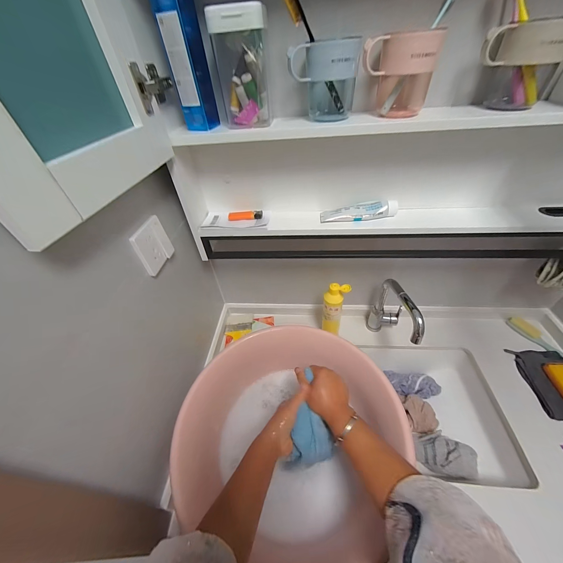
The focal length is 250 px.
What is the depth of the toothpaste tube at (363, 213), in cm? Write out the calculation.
Edge pixels: (320, 218), (398, 207)
True size ≈ 17.6 cm
Size in the image = √((398 - 320)² + (218 - 207)²) = 79 px
Depth = focal length × true size / size in the image = 250 × 17.6 / 79 = 55.7 cm
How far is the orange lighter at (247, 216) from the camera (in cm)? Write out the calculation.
Edge pixels: (227, 217), (263, 214)
True size ≈ 8.4 cm
Size in the image = √((263 - 227)² + (217 - 214)²) = 36 px
Depth = focal length × true size / size in the image = 250 × 8.4 / 36 = 58.3 cm
